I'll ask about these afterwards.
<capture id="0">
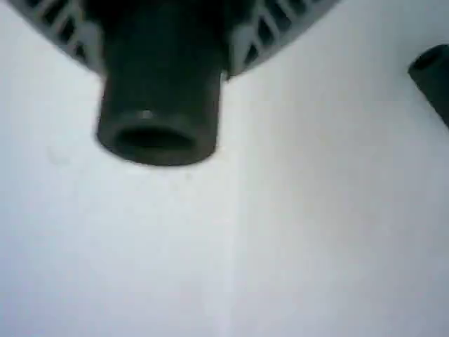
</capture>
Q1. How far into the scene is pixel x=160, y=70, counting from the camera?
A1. 66 mm

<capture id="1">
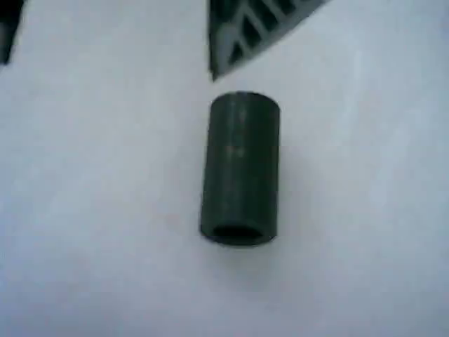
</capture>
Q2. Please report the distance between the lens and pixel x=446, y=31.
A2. 160 mm

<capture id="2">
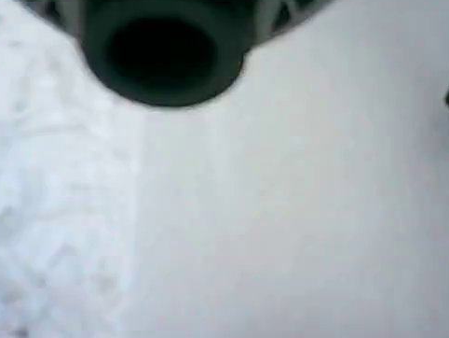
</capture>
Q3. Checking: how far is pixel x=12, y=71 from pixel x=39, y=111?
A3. 21 mm

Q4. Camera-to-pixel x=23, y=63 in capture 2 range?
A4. 200 mm

